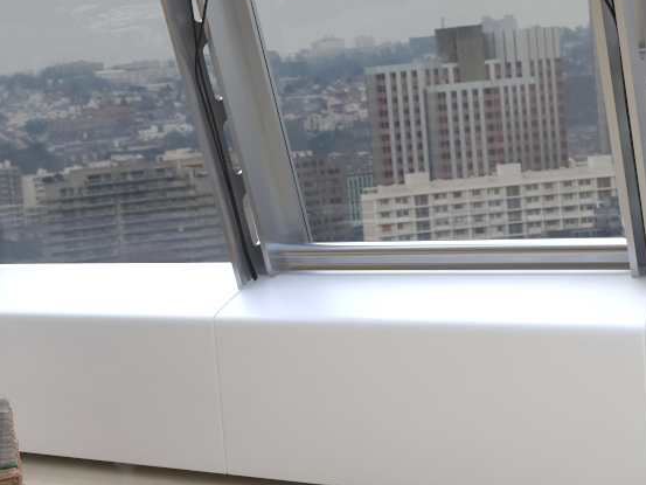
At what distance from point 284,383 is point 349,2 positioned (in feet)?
4.44

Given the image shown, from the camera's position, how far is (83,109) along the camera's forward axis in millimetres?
4358

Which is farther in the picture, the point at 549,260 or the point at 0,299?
the point at 0,299

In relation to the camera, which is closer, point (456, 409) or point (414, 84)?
point (456, 409)

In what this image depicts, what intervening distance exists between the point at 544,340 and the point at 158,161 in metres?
1.87

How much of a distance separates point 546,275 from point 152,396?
155cm

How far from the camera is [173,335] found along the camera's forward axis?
12.7 feet

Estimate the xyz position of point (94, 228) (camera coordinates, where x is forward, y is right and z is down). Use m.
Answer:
(4.62, -1.01, -0.06)

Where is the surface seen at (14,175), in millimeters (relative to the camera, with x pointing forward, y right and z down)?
(4711, -1392, -303)

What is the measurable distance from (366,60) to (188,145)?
911 millimetres

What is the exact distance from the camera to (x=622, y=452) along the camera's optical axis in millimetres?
3114

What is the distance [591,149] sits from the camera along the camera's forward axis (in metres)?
3.42

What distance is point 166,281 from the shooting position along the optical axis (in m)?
4.19

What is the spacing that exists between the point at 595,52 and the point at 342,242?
1176 mm

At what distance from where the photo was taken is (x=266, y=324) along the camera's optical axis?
3675 mm

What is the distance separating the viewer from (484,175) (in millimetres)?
3643

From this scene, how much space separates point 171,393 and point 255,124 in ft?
3.44

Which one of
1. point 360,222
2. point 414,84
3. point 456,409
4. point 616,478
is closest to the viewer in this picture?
point 616,478

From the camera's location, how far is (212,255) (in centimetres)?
438

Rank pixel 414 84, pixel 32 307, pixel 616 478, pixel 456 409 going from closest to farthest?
1. pixel 616 478
2. pixel 456 409
3. pixel 414 84
4. pixel 32 307

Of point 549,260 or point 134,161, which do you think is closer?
point 549,260

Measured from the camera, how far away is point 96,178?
4489 millimetres

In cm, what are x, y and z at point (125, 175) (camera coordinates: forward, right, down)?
(441, -84, -28)
